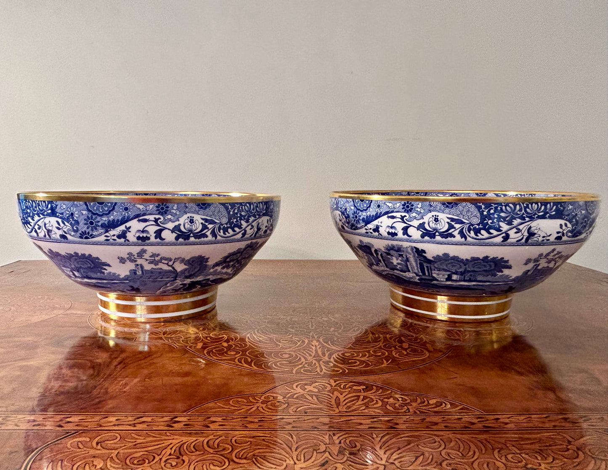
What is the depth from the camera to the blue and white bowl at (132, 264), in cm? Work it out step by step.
Edges: (18, 213), (279, 213)
Physical size across the line of sight ≈ 30.5 cm
Apparent size = 279 − 18 = 261 px
Focal length ≈ 460 px
Depth = focal length × physical size ÷ apparent size = 460 × 30.5 ÷ 261 = 53.8 cm
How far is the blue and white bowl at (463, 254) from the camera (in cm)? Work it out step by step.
Edges: (331, 217), (597, 217)
Physical size across the line of sight ≈ 31.5 cm
Apparent size = 597 − 331 = 266 px
Depth = focal length × physical size ÷ apparent size = 460 × 31.5 ÷ 266 = 54.5 cm
